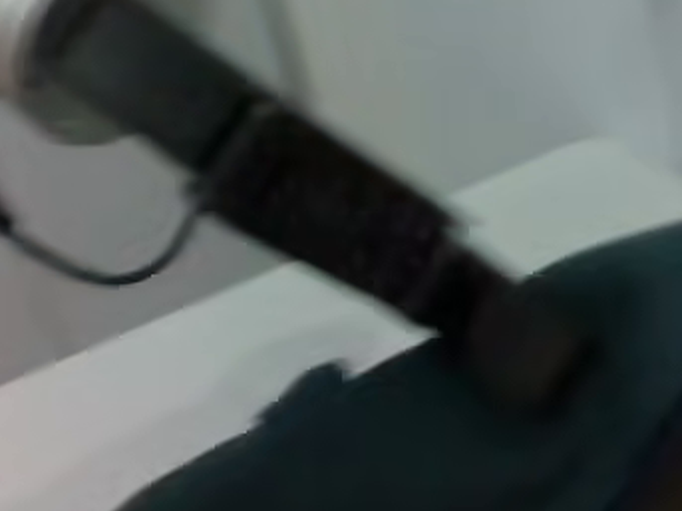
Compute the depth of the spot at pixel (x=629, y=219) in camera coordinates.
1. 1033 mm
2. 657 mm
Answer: 2
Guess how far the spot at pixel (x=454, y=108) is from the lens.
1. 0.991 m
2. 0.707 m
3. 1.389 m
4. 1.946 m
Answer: 1
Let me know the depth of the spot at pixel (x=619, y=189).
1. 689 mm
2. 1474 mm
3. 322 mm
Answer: 1
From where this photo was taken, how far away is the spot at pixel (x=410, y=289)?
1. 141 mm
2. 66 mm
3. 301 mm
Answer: 3
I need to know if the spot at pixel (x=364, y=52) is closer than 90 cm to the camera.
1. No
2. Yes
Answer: 1
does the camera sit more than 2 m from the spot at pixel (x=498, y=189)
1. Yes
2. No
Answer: 2
